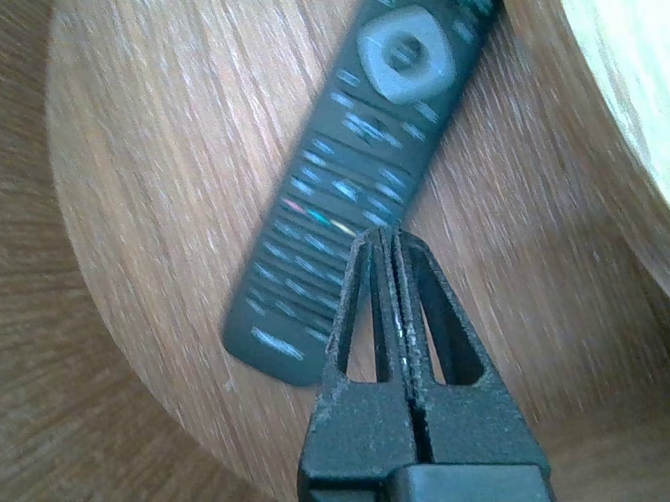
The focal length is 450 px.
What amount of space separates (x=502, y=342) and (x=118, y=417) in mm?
156

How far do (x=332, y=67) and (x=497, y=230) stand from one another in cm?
9.2

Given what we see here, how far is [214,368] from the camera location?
0.198 meters

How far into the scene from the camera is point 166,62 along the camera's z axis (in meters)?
0.192

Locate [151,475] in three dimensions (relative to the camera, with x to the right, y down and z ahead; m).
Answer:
(-0.068, 0.083, 0.165)

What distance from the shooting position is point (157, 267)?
0.197 meters

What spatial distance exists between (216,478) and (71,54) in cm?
19.4

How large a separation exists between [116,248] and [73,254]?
0.064 ft

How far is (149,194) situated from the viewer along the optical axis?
19.6 cm

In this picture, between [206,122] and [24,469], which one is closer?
[24,469]

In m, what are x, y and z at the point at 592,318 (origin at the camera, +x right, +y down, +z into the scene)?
(0.105, 0.028, 0.180)

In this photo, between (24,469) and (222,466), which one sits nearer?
(24,469)

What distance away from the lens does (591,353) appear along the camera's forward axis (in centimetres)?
18.1

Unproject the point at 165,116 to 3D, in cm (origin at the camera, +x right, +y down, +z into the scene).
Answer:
(-7.3, -5.8, 19.3)

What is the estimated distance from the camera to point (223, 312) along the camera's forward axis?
196mm

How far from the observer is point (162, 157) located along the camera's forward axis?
19.5 centimetres

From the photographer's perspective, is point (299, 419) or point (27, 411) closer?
point (27, 411)

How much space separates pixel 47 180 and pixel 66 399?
0.314ft

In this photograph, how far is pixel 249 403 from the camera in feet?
0.647

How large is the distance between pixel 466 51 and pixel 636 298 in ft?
0.392

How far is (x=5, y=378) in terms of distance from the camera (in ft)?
0.463
